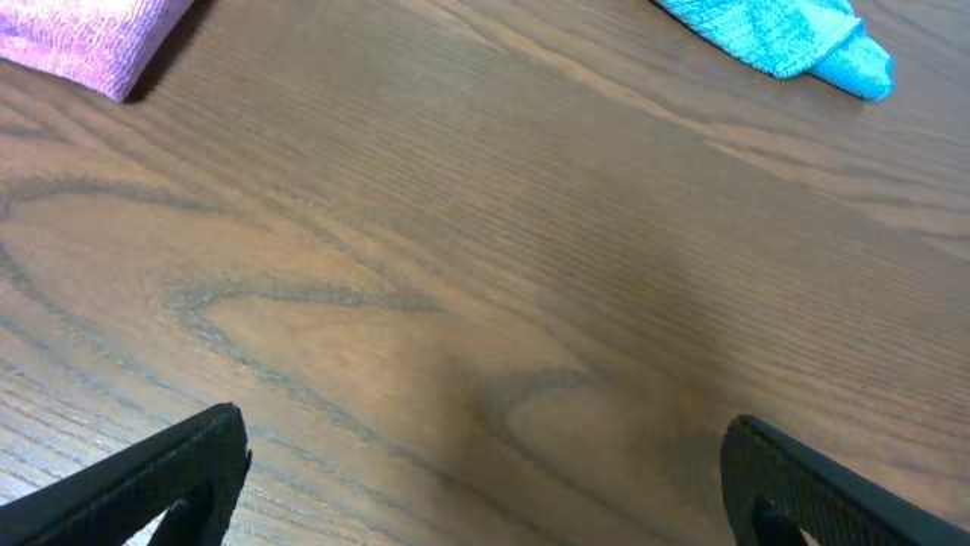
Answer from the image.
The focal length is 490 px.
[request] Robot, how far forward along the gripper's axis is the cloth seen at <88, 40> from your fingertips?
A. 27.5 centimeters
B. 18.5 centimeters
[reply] B
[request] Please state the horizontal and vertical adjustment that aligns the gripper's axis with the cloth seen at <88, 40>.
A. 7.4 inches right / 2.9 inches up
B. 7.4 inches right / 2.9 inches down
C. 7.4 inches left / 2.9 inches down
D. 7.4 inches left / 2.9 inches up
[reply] D
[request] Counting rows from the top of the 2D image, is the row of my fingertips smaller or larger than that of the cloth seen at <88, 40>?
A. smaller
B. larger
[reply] B
